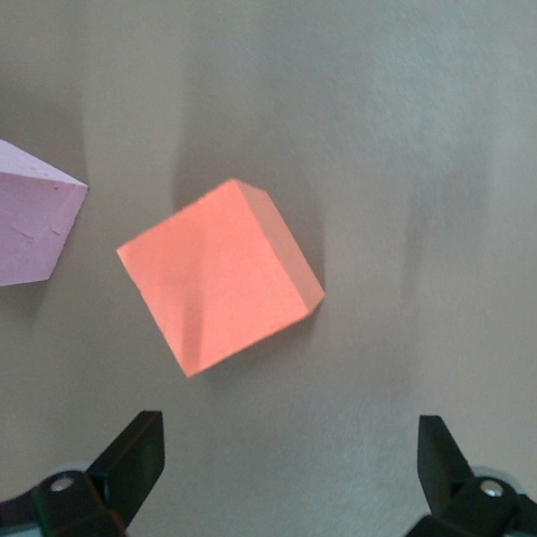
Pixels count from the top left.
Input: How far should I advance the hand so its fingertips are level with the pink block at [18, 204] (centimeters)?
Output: ~4.5 centimeters
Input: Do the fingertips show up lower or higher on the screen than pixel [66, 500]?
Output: higher
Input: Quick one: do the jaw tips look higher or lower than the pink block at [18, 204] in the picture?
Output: lower
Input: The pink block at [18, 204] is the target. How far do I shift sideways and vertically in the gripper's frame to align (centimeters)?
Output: 13.0 centimeters to the left, 9.1 centimeters up
